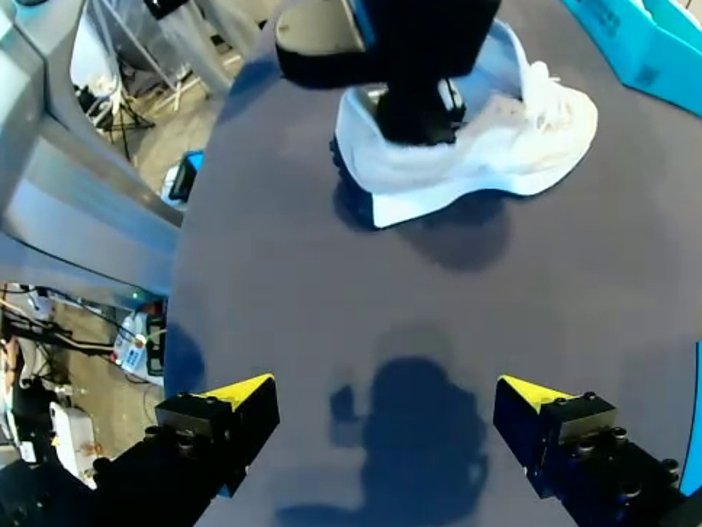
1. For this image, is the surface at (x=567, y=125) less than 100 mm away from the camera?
no
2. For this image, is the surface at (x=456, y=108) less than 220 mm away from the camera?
yes
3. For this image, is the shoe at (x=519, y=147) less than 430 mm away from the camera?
yes
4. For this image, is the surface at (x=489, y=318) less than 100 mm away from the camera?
no
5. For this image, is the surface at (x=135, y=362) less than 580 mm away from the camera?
no
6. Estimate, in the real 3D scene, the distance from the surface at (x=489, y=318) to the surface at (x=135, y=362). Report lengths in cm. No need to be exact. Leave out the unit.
105
